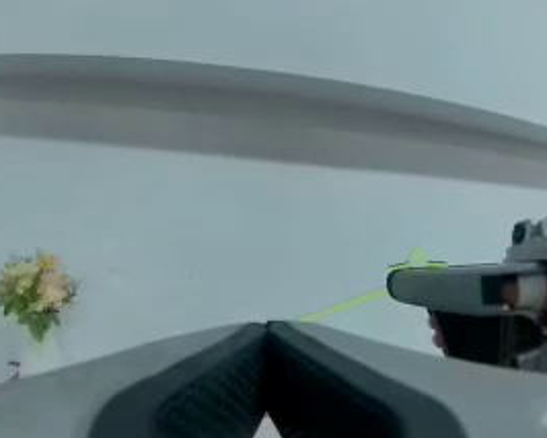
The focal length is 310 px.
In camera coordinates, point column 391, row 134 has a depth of 77.6 centimeters.
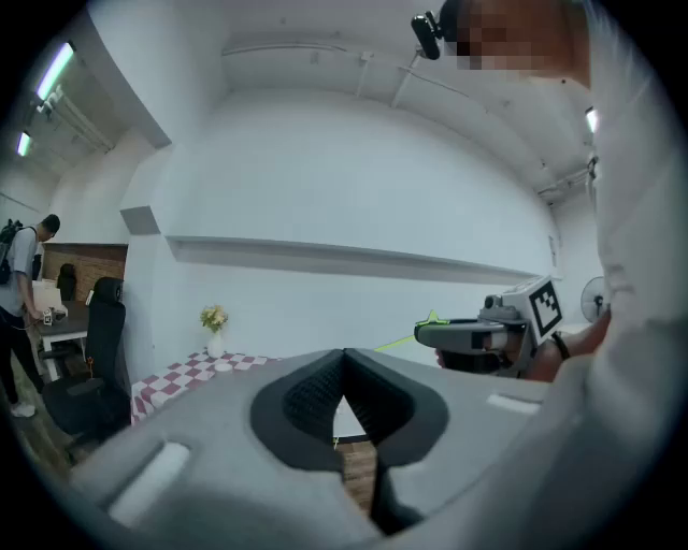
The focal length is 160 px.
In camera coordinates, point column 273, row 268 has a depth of 100.9 centimeters.
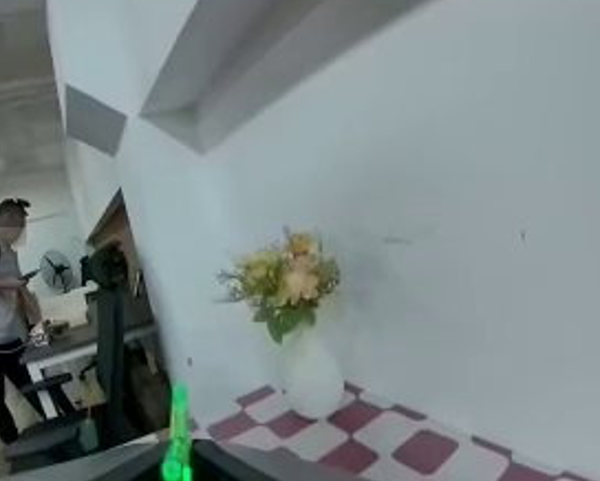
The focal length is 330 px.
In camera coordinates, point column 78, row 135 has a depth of 103.7 centimeters.
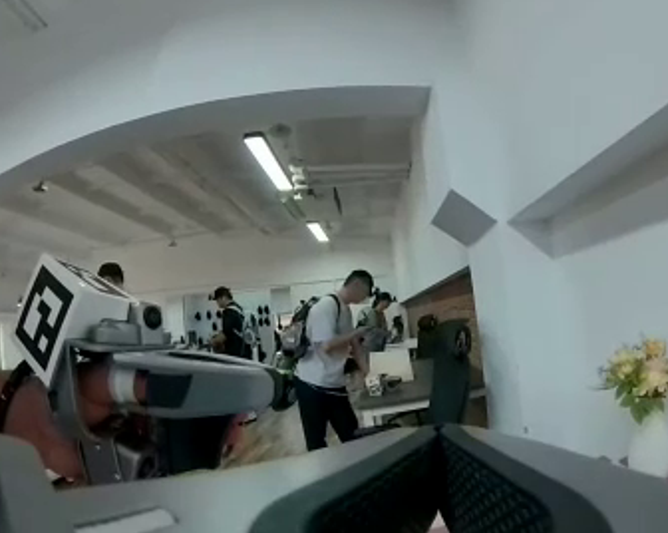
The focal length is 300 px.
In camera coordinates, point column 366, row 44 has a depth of 123.7 centimeters.
